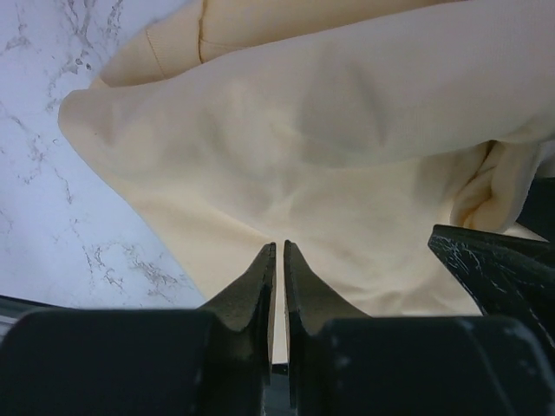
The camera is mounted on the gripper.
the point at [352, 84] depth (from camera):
0.112 meters
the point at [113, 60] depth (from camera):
0.168 meters
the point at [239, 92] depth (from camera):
0.116 meters
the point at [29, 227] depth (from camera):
0.271 meters
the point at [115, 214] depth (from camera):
0.246 meters
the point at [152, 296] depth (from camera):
0.298 meters
